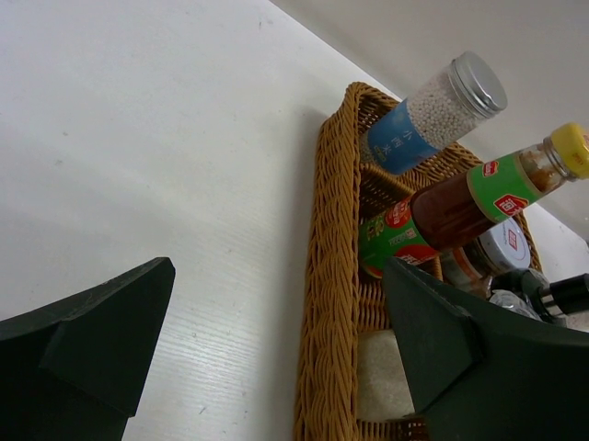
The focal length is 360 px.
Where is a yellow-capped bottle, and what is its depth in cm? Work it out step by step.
Location: (448, 213)
Endpoints: (462, 173), (487, 229)
Span in pixels = √((487 − 462)² + (229 − 173)²) = 61 px
Physical span ≈ 4.2 cm
Depth = focal length × physical span ÷ span in pixels = 360 × 4.2 ÷ 61 = 24.8 cm
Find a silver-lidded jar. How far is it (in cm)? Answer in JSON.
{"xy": [465, 96], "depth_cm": 28.3}
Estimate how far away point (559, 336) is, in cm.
6.4
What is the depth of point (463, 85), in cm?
28.1
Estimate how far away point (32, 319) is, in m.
0.084
